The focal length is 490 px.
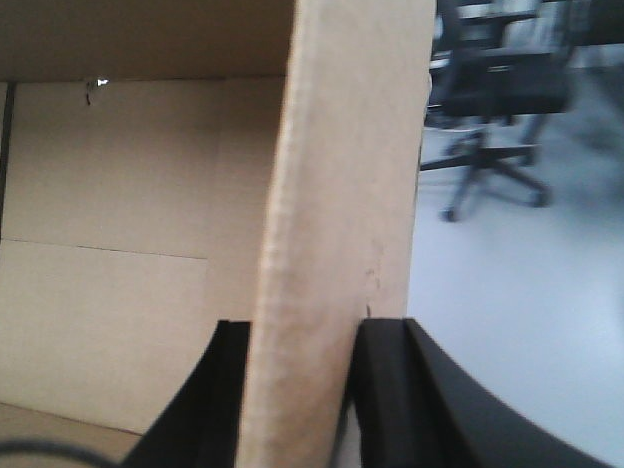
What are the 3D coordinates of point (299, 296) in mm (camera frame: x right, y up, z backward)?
(-2, -10, -77)

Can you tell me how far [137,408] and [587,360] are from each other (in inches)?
40.47

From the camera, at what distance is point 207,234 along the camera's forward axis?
0.349 meters

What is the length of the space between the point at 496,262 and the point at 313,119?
127.9 cm

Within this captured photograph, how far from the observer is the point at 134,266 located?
0.362 meters

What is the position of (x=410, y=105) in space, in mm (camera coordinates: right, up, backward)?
(35, 46, -176)

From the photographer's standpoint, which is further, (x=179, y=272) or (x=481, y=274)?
(x=481, y=274)

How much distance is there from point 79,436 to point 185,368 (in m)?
0.090

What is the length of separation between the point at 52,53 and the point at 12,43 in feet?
0.076

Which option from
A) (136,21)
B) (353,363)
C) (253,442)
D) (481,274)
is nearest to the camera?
(253,442)

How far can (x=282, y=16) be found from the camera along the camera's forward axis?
0.251 m

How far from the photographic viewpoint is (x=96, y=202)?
14.96 inches

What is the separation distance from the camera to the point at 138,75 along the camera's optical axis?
1.158 feet

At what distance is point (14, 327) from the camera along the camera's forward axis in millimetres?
401

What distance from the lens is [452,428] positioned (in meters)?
0.072

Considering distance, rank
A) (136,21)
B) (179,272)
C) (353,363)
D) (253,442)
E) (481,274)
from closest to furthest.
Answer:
(253,442)
(353,363)
(136,21)
(179,272)
(481,274)

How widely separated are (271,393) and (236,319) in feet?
0.956

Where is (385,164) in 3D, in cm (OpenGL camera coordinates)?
(2.1, 2.0, -14.1)

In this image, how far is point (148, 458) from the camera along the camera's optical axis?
7.1 centimetres

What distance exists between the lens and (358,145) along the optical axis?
109 millimetres

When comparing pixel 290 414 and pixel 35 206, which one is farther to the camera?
pixel 35 206

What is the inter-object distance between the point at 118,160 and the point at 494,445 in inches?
14.41

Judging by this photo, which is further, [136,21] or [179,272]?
[179,272]
